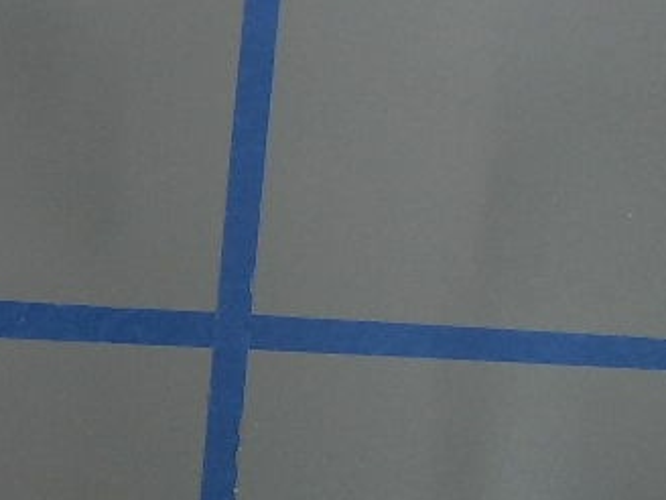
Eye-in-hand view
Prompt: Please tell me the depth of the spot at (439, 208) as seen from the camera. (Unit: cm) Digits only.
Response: 28.1

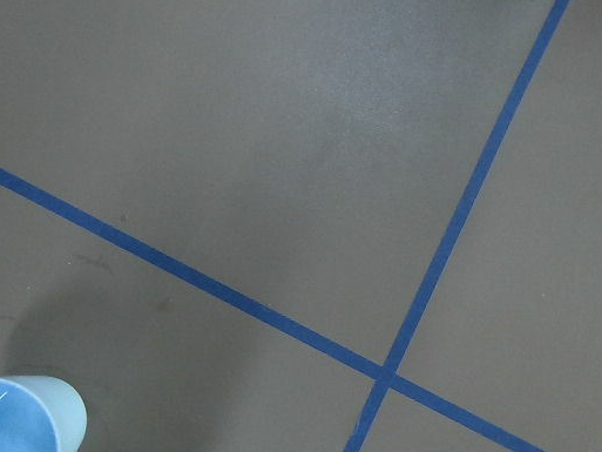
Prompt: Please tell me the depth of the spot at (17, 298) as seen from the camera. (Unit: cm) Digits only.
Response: 35.4

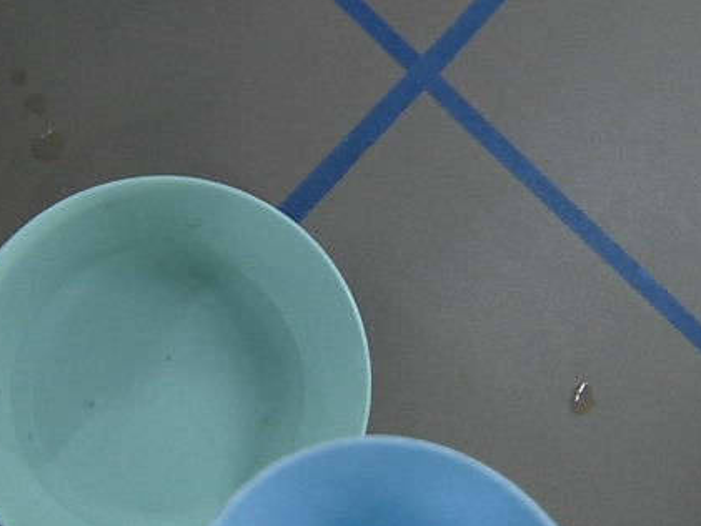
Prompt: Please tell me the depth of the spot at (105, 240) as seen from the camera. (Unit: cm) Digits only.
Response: 24.5

